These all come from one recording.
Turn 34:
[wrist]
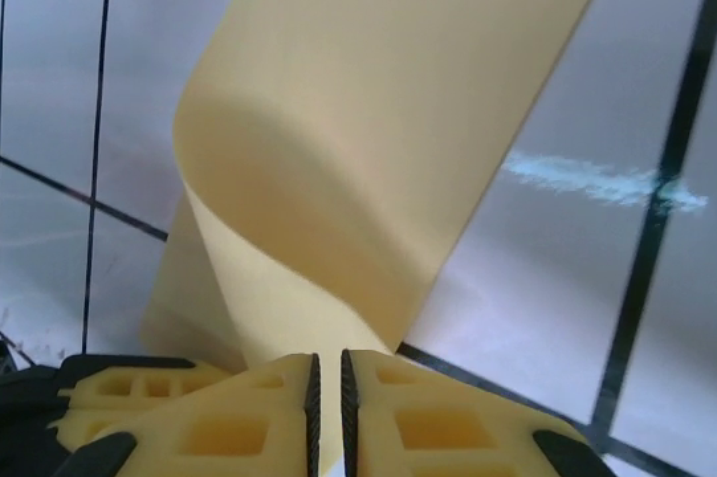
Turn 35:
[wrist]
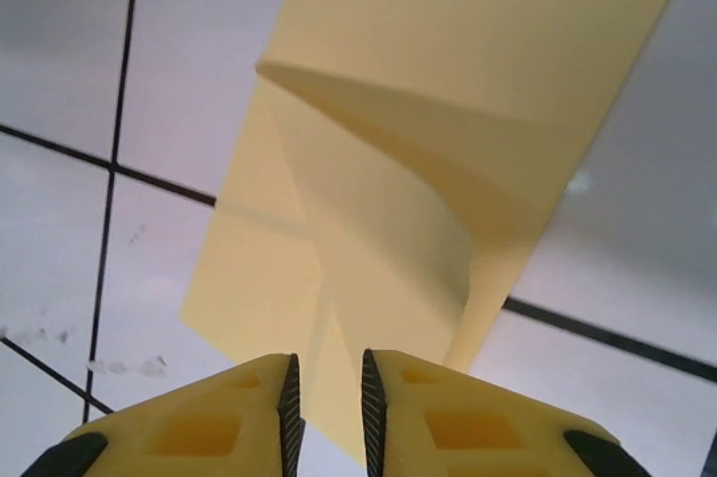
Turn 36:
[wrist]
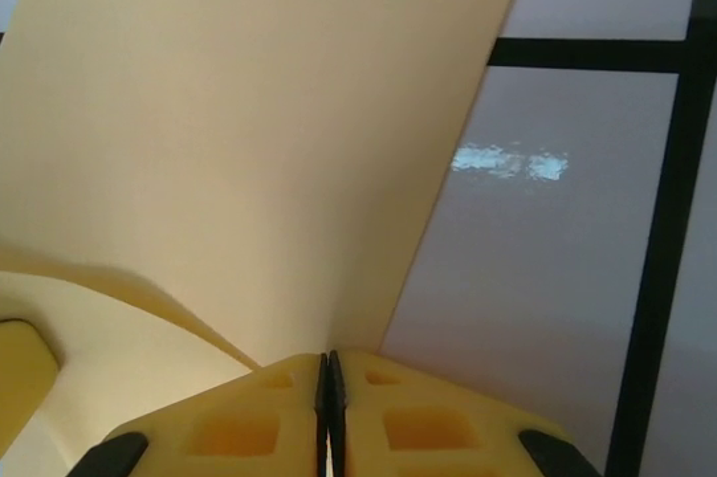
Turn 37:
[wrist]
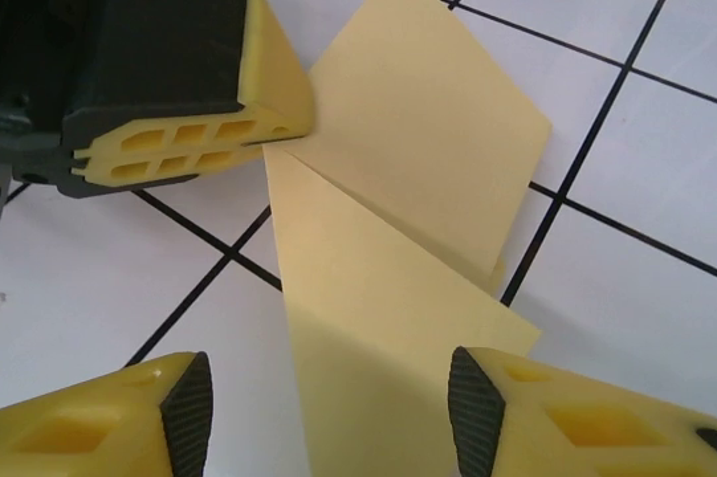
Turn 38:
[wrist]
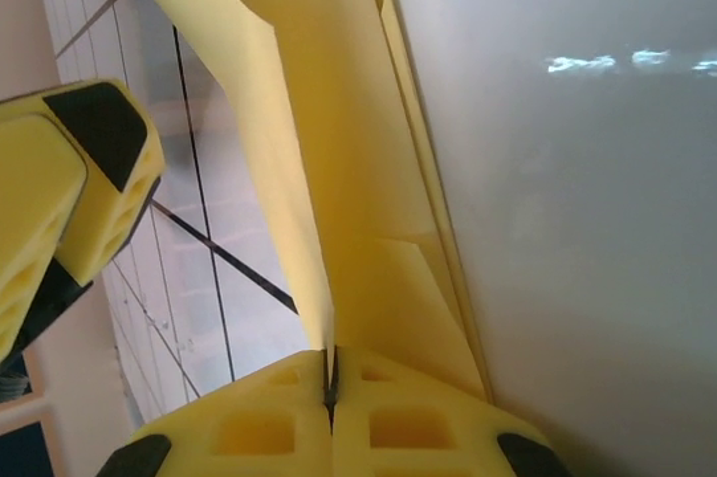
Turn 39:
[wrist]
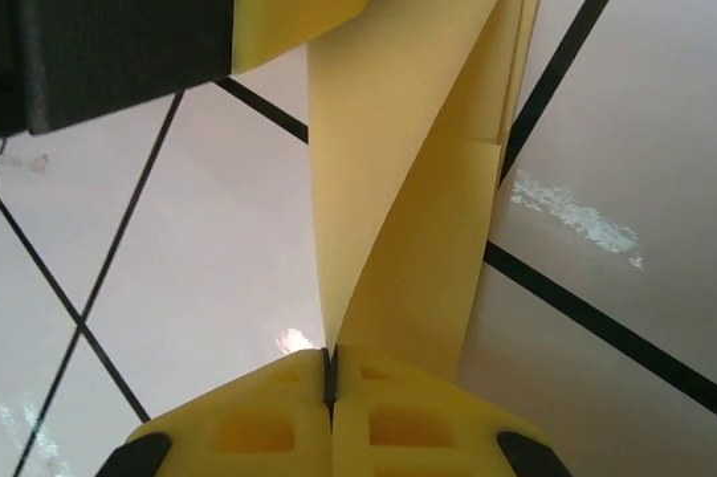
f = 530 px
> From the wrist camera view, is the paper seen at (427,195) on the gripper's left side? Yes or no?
No
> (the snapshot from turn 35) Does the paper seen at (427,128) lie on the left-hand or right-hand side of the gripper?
Right
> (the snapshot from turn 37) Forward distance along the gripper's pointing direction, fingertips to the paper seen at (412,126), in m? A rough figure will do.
0.10 m
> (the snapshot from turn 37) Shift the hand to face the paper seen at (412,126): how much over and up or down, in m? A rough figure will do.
Right by 0.03 m, up by 0.01 m
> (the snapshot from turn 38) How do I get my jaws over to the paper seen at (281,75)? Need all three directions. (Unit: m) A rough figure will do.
Left by 0.01 m, up by 0.05 m, forward by 0.02 m
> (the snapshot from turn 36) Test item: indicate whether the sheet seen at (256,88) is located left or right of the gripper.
Left
